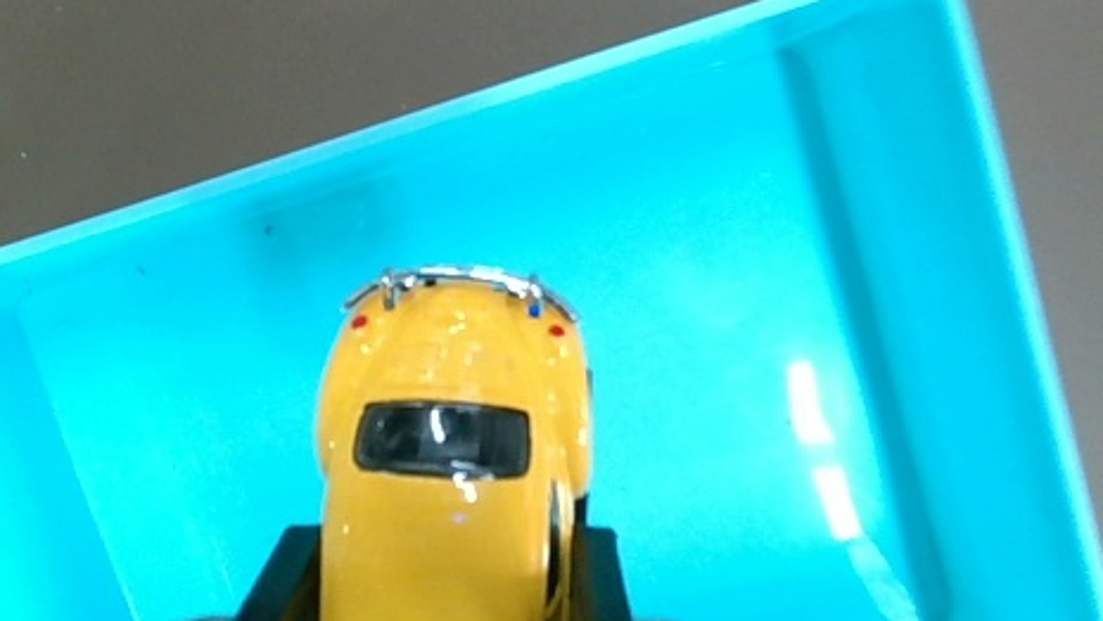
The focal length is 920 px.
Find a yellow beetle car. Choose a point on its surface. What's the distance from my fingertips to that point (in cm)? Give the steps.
Where the fingertips would meet: pixel (453, 581), depth ≈ 16.4 cm
Yellow beetle car: pixel (451, 565), depth ≈ 13.8 cm
Forward = object depth - fingertip depth = 13.8 - 16.4 = -2.6 cm
Right of the fingertips ≈ 0.2 cm
Down from the fingertips ≈ -1.2 cm
Distance = √(forward² + right² + down²) = √((-2.6)² + 0.2² + (-1.2)²) = 2.9 cm
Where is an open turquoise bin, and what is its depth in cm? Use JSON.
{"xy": [947, 363], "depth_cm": 27.7}
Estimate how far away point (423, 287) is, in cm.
15.7
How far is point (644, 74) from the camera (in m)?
0.31
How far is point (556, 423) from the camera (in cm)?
14.7
